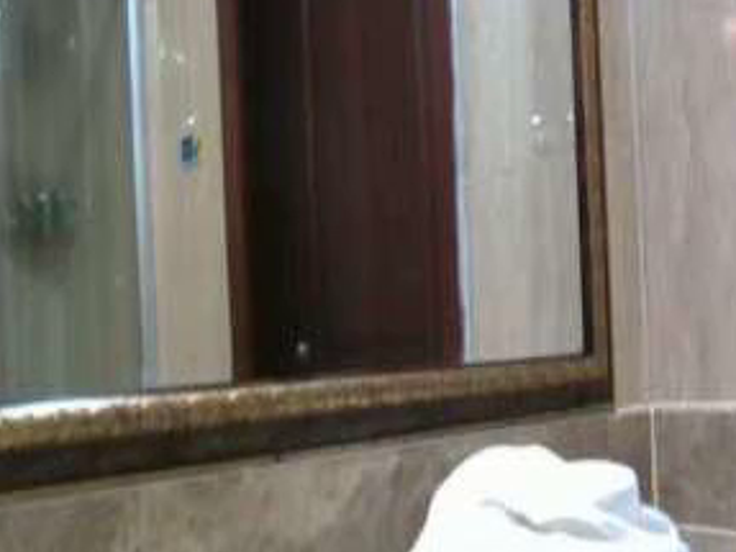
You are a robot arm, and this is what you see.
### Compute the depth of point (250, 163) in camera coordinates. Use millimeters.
about 1815 mm

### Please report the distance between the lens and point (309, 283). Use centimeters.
about 173.1 cm

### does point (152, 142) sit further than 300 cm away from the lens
no

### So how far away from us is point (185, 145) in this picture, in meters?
about 2.026 m

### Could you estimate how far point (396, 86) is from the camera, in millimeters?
about 1501 mm

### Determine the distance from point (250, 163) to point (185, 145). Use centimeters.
about 27.6 cm

